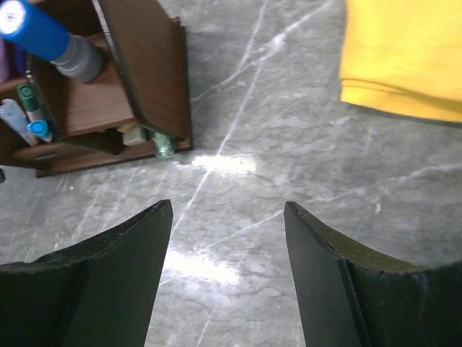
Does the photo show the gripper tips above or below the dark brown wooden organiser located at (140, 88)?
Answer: below
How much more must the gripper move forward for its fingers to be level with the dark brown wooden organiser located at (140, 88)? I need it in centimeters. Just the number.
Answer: 10.5
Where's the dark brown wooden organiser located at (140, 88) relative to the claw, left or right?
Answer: left
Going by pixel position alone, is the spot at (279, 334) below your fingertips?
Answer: yes
